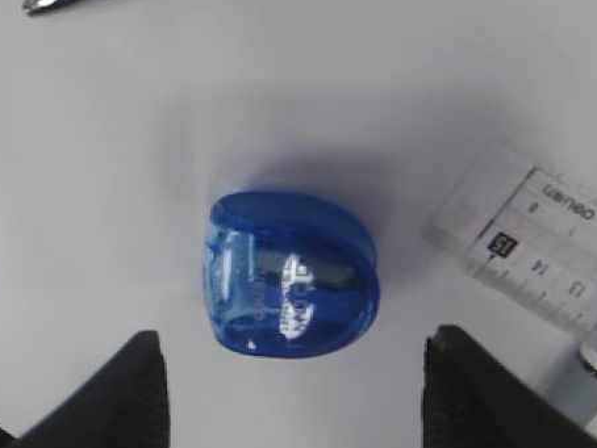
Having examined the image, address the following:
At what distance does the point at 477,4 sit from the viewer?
129 mm

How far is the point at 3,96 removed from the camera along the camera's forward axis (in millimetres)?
147

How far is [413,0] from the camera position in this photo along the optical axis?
0.427ft

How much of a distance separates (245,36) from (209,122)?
0.069 feet

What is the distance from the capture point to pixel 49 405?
0.19 m

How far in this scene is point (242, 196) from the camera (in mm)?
146

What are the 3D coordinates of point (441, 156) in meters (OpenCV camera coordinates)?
(0.032, -0.015, 0.144)

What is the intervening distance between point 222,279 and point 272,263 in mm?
12

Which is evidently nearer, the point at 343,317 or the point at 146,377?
the point at 146,377

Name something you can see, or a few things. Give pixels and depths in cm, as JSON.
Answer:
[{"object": "white tabletop", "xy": [33, 184], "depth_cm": 15.6}, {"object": "ruler", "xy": [592, 276], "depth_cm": 14.1}]

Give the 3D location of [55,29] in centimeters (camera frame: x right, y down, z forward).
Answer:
(-5.2, -4.2, 13.9)

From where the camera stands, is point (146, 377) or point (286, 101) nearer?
point (146, 377)

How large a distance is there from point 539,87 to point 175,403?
0.12 m

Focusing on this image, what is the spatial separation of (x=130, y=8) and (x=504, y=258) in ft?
0.32

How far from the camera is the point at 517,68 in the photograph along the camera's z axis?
0.440ft

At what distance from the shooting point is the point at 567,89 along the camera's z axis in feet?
0.44

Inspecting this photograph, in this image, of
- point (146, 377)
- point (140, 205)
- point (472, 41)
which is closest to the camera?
point (146, 377)

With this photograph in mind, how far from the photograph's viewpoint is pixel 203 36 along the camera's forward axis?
0.14 m
